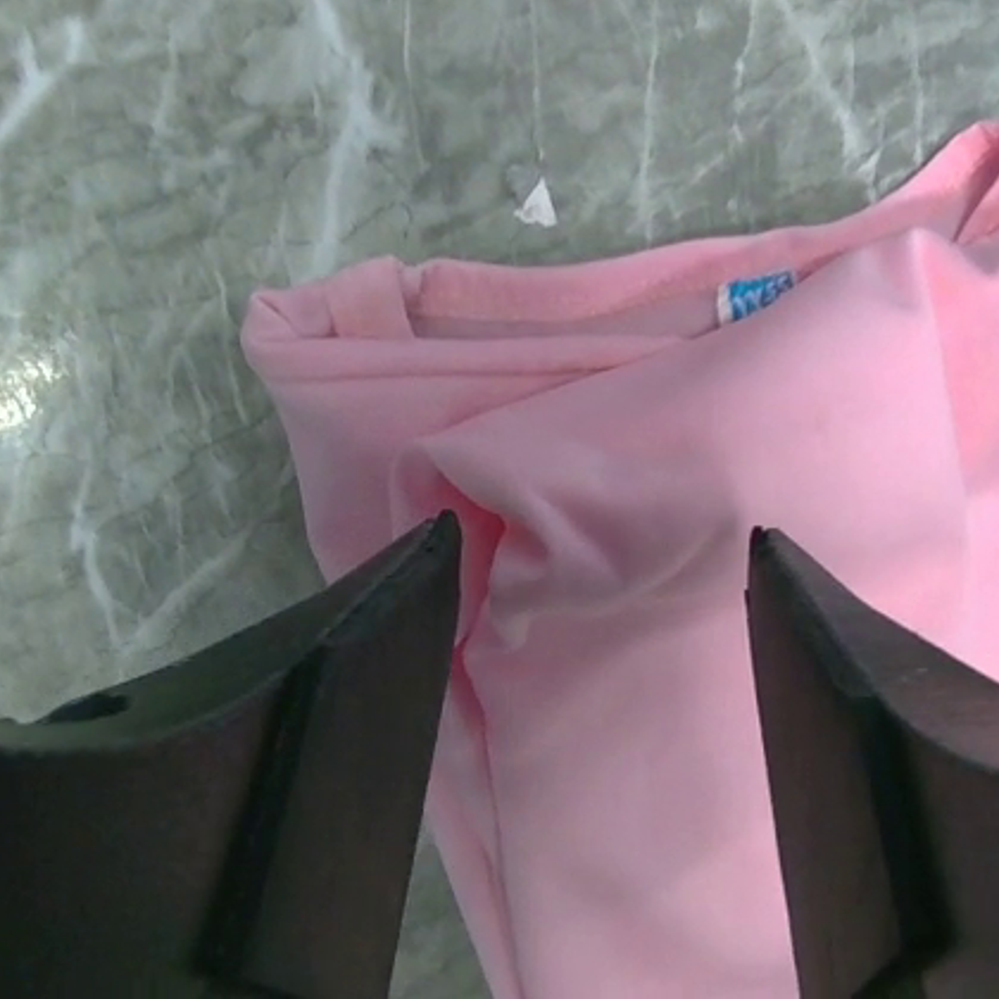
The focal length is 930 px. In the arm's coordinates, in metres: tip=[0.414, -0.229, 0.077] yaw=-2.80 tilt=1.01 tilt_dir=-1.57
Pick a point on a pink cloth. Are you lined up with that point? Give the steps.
Pink cloth: pixel (957, 415)
Where the gripper would land if lowered straight down: (561, 537)
Error right in the picture ≈ 0.097 m
Error up in the picture ≈ 0.025 m
Picture right, in the arm's axes = (cos(yaw), sin(yaw)) = (cos(-2.80), sin(-2.80)) = (-0.942, -0.335)
Picture up, in the arm's axes = (-sin(yaw), cos(yaw)) = (0.335, -0.942)
Move = error right * picture right + error up * picture up = 0.097 * (-0.942, -0.335) + 0.025 * (0.335, -0.942) = (-0.083, -0.056) m
New position = tip + move = (0.414, -0.229) + (-0.083, -0.056) = (0.331, -0.285) m
Distance to move = sqrt((-0.083)^2 + (-0.056)^2) = 0.100 m
Lined up (within 0.02 m)? 0.100 >= 0.02, so no
